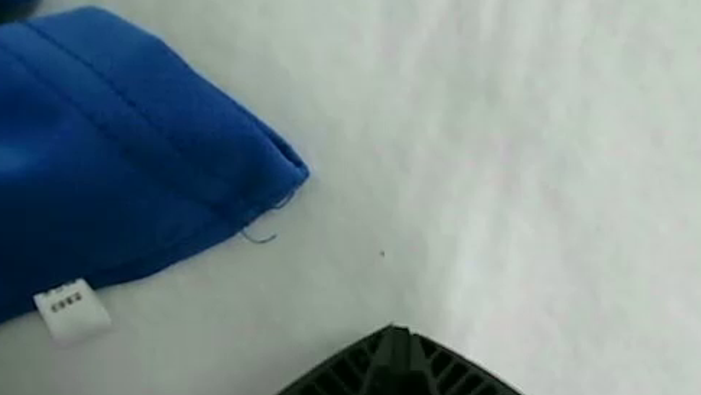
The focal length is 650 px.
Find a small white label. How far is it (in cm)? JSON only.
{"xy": [70, 311], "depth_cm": 14.1}
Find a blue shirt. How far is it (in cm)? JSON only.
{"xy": [110, 154], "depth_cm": 10.8}
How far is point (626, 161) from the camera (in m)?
0.127
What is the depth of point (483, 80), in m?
0.128
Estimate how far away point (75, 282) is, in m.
0.136
